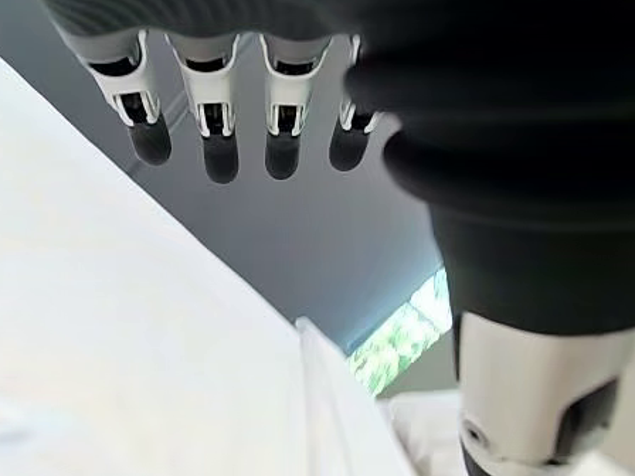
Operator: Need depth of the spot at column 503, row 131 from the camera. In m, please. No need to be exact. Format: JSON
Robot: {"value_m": 0.06}
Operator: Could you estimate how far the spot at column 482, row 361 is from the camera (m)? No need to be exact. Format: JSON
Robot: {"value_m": 0.08}
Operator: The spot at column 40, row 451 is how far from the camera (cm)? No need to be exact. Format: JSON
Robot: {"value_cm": 20}
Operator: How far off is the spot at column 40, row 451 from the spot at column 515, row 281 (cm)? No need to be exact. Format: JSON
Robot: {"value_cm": 23}
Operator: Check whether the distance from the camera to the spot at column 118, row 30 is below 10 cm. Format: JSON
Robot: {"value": true}
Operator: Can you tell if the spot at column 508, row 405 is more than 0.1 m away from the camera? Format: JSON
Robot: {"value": false}
